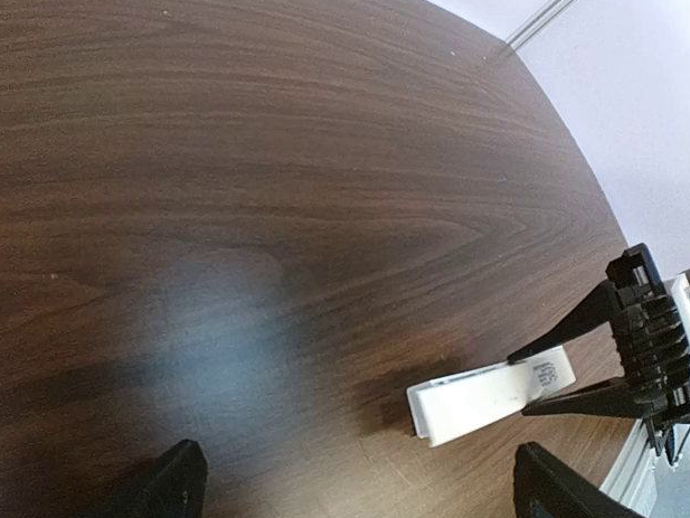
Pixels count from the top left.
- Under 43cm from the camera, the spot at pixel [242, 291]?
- yep
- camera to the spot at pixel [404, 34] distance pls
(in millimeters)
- The depth is 399mm.
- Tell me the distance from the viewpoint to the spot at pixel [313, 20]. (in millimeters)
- The spot at pixel [313, 20] sits about 314mm away.
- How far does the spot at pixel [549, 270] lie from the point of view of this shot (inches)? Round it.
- 13in, roughly.
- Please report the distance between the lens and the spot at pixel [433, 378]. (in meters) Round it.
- I'd say 0.21m.
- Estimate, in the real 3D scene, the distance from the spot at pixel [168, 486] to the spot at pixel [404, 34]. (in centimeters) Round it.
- It's about 48cm.
